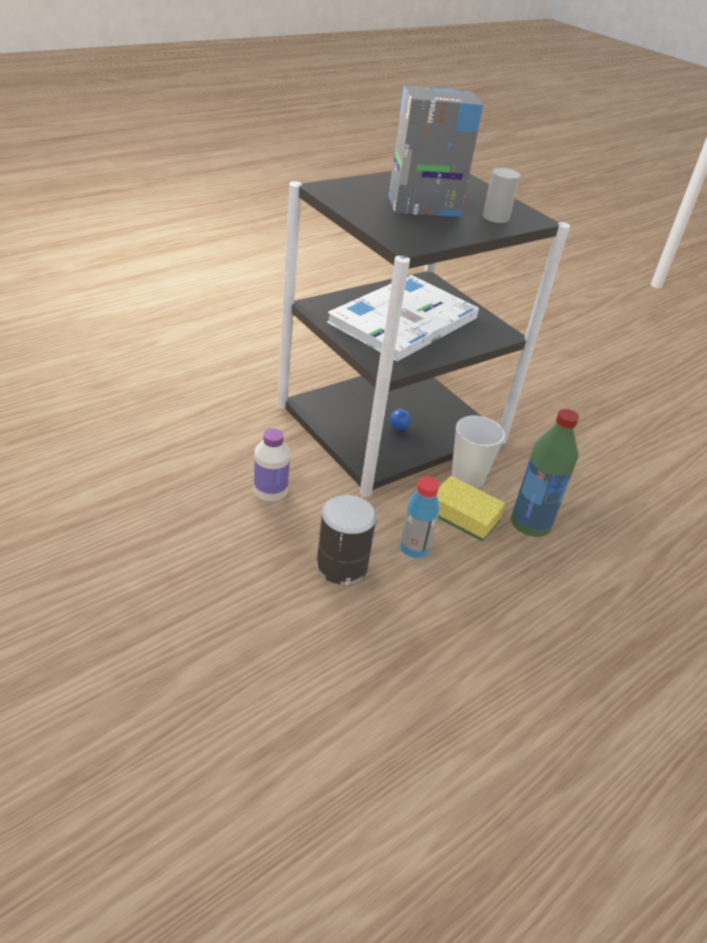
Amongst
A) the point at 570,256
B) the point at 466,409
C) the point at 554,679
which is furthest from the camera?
the point at 570,256

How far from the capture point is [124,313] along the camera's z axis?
1.598 meters

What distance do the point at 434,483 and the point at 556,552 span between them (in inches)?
9.67

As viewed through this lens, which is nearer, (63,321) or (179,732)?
(179,732)

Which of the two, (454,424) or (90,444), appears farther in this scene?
(454,424)

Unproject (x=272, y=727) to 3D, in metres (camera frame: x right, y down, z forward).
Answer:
(-0.096, 0.300, 0.928)

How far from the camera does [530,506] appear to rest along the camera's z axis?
3.916 feet

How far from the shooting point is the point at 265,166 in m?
2.307

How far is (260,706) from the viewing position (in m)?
0.947

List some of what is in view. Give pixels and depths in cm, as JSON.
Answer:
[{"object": "sponge", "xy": [469, 508], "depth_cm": 120.3}, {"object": "cup", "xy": [474, 455], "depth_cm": 124.2}]

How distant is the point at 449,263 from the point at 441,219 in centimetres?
84.4

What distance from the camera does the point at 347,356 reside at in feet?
3.883

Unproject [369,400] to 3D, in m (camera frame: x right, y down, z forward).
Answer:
(0.029, -0.129, 1.430)

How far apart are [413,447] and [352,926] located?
29.65 inches

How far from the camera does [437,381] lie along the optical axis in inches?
59.08

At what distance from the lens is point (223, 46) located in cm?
330.3

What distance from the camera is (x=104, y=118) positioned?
2.472 meters

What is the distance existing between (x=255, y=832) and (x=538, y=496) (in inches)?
24.21
